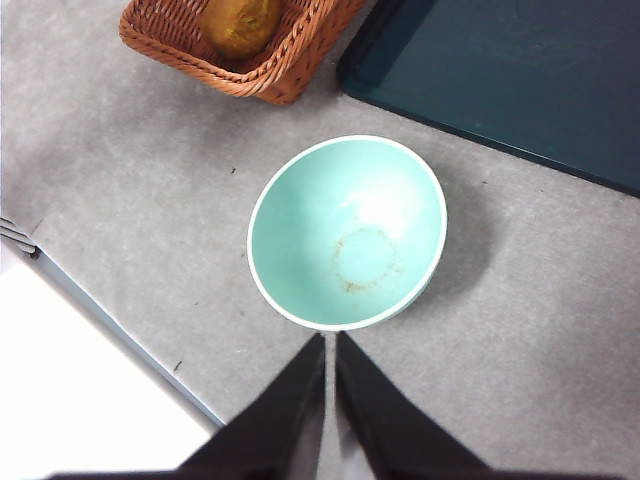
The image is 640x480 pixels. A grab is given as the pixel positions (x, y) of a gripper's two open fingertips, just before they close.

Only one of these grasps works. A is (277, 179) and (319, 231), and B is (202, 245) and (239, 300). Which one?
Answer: A

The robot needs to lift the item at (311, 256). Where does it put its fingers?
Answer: [[393, 218], [438, 162]]

